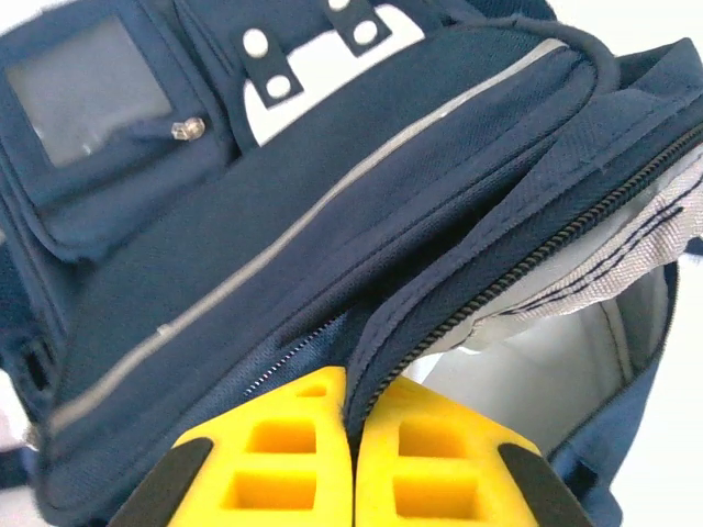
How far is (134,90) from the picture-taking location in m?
0.260

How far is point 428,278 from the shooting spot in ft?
0.244

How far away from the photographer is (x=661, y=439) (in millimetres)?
262

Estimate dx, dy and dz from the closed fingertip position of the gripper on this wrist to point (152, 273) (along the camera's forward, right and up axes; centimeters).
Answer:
(11.7, -9.9, 2.4)

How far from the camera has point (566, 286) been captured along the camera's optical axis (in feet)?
0.320

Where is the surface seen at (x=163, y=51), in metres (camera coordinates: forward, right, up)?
(0.268, -0.117, 0.132)

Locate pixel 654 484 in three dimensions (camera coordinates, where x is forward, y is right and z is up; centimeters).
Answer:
(25.3, 18.0, -13.3)

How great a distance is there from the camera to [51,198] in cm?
23.5

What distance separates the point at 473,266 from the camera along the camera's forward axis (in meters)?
0.073

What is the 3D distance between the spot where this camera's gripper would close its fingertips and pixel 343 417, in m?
0.025

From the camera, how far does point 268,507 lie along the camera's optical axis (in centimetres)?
6.1

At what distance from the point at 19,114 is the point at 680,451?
0.447 metres

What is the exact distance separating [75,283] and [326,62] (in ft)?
0.625

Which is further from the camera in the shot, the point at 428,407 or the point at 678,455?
the point at 678,455

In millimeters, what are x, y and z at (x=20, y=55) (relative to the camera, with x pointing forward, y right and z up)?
(262, -202, 127)

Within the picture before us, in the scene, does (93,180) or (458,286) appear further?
(93,180)

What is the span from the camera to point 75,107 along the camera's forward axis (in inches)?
10.05

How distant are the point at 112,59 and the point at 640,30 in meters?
0.424

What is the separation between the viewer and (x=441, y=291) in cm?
7.2

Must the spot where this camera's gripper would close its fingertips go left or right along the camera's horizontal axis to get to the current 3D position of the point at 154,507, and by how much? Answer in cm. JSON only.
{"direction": "left", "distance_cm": 2.4}

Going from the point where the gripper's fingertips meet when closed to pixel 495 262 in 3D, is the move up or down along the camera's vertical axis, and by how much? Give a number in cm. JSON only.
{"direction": "up", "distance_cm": 2.9}

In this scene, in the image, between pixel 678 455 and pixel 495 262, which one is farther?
pixel 678 455

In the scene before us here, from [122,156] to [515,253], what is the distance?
0.790 ft

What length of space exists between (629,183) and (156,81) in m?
0.270

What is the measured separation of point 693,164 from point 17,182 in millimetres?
296
